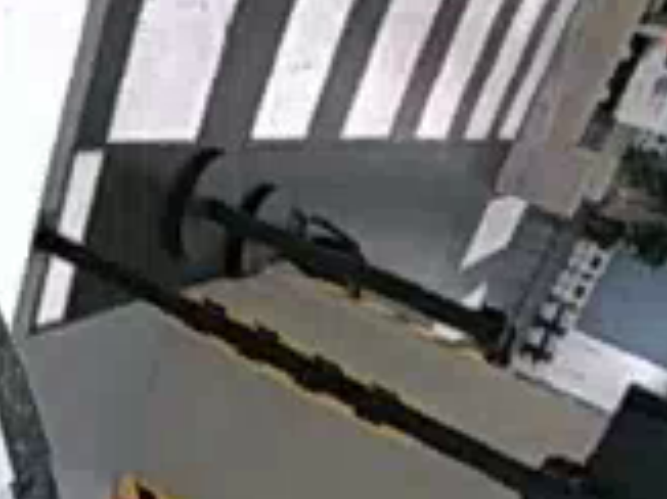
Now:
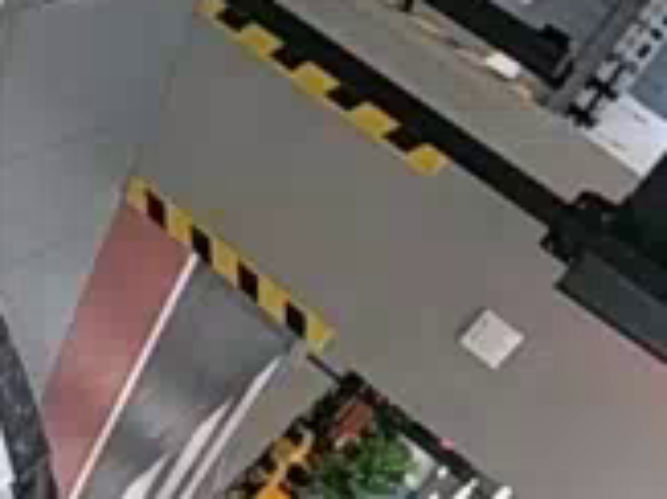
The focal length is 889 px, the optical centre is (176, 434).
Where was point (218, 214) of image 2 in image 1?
[208, 498]
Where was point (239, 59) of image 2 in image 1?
[210, 361]
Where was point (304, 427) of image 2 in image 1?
out of view
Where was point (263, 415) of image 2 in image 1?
out of view
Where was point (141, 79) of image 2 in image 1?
[121, 386]
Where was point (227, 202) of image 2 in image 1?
[214, 486]
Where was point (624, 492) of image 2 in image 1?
out of view
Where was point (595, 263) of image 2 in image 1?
out of view
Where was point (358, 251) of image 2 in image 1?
out of view
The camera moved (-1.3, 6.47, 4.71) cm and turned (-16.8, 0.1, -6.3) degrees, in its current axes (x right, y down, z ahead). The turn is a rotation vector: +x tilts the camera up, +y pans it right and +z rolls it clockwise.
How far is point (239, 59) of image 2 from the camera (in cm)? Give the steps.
Same point in image 1: (210, 361)
Lens distortion: small
Without the rotation = (210, 361) rotated by (16.8, -0.1, 6.3) degrees = (234, 89)
Shift in y = 89 - 59 = 30 px
Pixels from centre = 89 - 434 = -345 px
Depth = (focal length * move down - pixels from centre * move ahead) / shift = (889 * 6.47 - (-345) * 4.71) / 30 = (5751.83 - (-1624.95)) / 30 = 7376.78 / 30 = 245.9 cm
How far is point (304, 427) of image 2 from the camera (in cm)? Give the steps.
Same point in image 1: out of view, so can't triangulate
Estimated depth: about 733.0 cm
